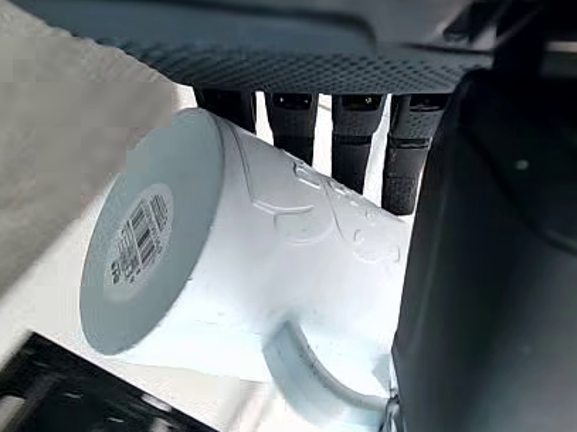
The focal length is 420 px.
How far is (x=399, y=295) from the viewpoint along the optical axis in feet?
0.389

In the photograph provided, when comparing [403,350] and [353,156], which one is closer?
[403,350]

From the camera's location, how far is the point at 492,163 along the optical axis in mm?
48

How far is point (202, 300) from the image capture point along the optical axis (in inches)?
3.59

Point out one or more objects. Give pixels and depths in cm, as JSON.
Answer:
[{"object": "curved handle", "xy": [315, 373], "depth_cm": 9.6}, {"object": "barcode sticker", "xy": [136, 247], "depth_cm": 10.9}]

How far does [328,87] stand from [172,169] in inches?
1.75

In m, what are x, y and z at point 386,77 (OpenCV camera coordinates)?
(0.019, -0.027, 0.079)

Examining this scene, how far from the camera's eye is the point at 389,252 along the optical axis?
0.397ft

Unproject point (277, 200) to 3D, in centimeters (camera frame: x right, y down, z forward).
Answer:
(-0.2, -0.4, 10.1)

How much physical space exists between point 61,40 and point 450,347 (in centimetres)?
110.7

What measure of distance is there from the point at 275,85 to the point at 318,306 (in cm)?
5.4

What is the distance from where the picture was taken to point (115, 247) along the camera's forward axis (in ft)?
0.385

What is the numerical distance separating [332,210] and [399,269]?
2.8 cm

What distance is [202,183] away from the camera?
0.097m

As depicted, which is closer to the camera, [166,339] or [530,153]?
[530,153]

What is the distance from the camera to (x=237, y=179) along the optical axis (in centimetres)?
9.6

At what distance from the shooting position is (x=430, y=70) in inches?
2.76

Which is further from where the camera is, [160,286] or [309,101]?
[309,101]
